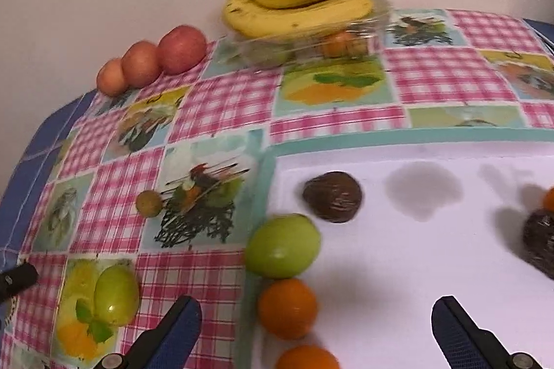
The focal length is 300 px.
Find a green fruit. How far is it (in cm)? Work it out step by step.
Pixel: (283, 246)
Opposite edges: (246, 246), (321, 246)
Span in pixels = 321 − 246 = 75 px
True span ≈ 4.3 cm
Depth = focal length × true span ÷ span in pixels = 300 × 4.3 ÷ 75 = 17.2 cm
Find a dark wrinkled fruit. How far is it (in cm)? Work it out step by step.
Pixel: (333, 196)
Opposite edges: (308, 208), (360, 187)
Span in pixels = √((360 − 308)² + (208 − 187)²) = 56 px
True span ≈ 3.6 cm
Depth = focal length × true span ÷ span in pixels = 300 × 3.6 ÷ 56 = 19.3 cm
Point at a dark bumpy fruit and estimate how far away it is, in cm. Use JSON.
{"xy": [553, 246], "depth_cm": 13.2}
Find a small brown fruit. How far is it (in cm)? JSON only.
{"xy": [149, 202], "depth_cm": 22.9}
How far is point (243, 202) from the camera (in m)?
0.23
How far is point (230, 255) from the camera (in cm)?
20.8
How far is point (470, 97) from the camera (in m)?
0.23
